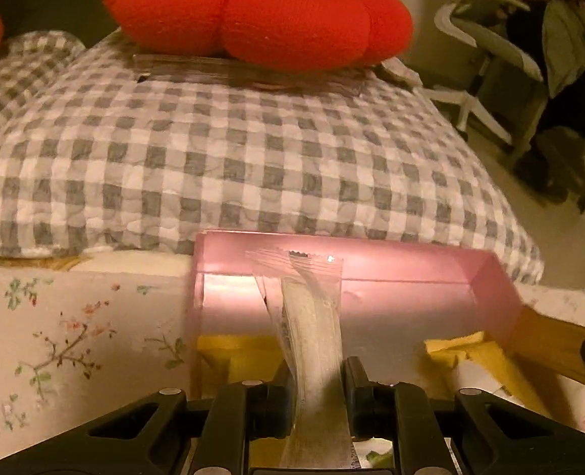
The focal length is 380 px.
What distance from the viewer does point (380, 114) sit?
39.0 centimetres

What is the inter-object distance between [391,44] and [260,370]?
0.354 metres

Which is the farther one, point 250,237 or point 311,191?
point 311,191

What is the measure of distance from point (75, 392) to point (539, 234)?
53.95 inches

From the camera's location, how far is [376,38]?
341 millimetres

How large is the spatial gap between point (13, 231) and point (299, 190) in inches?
8.98

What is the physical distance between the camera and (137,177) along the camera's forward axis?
259mm

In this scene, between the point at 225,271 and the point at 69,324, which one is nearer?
the point at 69,324

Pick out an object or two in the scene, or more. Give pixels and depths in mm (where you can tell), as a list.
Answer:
- orange-red cushion (258, 3): 283 mm
- box (404, 276): 311 mm
- cream cloth (46, 346): 204 mm
- clear wrapper (313, 326)
- grey-and-white checked quilt (222, 170): 278 mm

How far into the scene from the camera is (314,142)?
0.311m

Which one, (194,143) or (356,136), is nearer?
(194,143)

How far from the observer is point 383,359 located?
0.255 m

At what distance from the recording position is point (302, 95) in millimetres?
377

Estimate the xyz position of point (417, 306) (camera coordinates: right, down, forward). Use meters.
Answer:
(0.104, 0.056, 0.298)

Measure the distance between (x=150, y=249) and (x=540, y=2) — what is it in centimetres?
169.0

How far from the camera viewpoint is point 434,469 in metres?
0.055

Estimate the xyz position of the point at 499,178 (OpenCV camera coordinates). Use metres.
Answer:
(0.819, -0.256, 1.337)

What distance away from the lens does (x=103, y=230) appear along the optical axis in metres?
0.261
